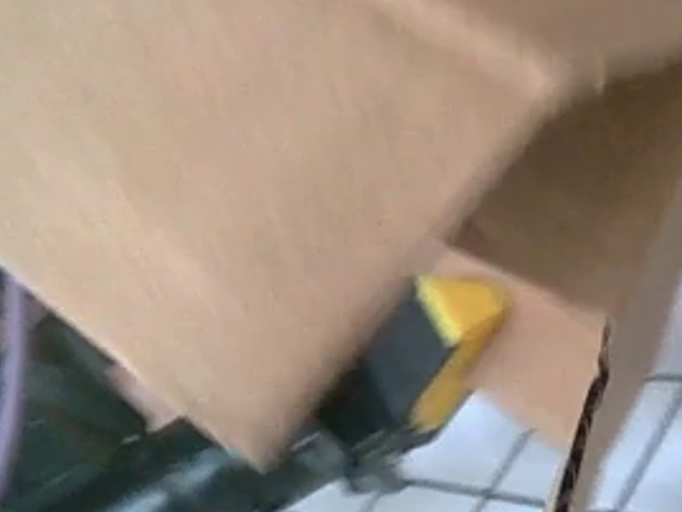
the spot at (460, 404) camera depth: 42cm
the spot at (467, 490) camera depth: 62cm
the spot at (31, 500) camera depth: 40cm
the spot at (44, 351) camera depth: 38cm
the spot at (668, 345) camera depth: 60cm
